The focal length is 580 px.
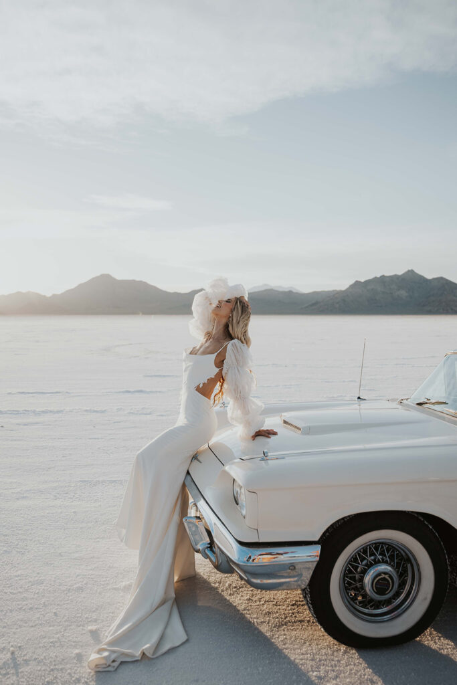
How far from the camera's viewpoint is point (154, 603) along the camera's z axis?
3350mm

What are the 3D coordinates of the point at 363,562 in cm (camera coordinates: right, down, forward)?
(70, 114, 300)

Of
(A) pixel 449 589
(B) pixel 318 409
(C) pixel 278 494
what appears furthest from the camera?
(B) pixel 318 409

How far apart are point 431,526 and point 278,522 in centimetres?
87

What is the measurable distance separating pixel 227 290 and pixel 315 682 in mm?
2520

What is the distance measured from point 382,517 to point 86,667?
5.55ft

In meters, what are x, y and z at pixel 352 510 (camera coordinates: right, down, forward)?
(0.62, 0.84, 2.91)

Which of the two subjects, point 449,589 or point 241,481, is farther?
point 449,589

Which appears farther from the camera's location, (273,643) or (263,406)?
(263,406)

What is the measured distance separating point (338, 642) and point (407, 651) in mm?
355

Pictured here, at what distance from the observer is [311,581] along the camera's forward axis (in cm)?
296

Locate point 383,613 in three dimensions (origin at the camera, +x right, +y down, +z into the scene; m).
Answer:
(0.82, 1.44, 3.08)

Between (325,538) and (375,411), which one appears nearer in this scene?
(325,538)

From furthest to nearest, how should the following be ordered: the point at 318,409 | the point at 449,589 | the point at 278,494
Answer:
1. the point at 318,409
2. the point at 449,589
3. the point at 278,494

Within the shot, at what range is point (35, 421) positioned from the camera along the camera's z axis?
360 inches

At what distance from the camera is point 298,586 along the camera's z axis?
2885 millimetres

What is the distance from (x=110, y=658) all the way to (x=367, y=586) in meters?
1.37

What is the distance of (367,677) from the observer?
9.39 feet

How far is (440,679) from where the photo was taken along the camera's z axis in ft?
9.27

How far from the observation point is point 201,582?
389cm

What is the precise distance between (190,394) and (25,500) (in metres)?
2.35

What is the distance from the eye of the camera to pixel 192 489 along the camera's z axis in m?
3.62

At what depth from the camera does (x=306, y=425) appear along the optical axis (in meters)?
3.68
